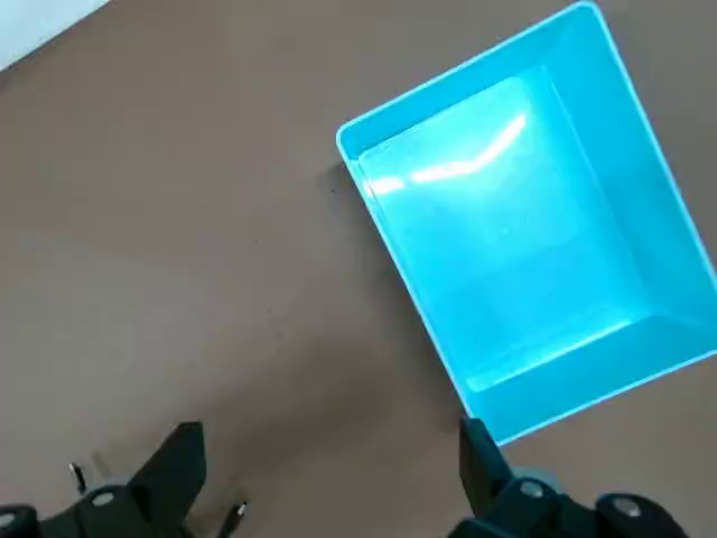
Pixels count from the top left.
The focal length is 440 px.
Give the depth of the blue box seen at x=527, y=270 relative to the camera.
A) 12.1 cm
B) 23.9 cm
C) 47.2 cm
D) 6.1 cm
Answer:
C)
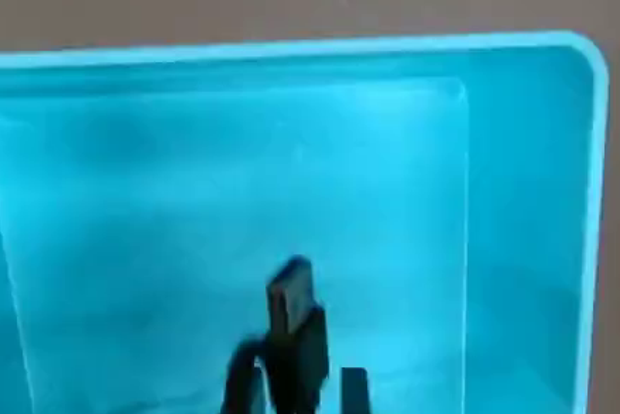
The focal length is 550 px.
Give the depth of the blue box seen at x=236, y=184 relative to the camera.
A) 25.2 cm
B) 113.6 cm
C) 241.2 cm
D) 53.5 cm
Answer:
A)
